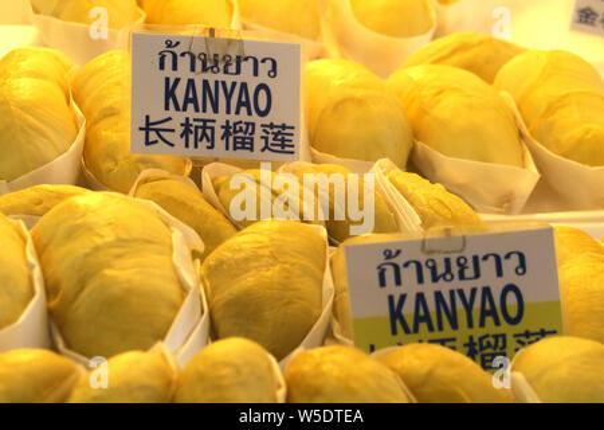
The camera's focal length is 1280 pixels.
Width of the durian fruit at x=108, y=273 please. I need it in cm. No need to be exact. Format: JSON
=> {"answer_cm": 9}
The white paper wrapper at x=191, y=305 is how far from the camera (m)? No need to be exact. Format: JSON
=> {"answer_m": 0.86}
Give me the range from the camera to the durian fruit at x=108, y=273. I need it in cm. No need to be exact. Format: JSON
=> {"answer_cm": 84}
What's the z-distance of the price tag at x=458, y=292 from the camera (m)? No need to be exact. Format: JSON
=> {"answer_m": 0.85}
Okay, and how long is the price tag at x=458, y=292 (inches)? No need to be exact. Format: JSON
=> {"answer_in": 5}
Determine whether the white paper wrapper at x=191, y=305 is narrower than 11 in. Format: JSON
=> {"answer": true}
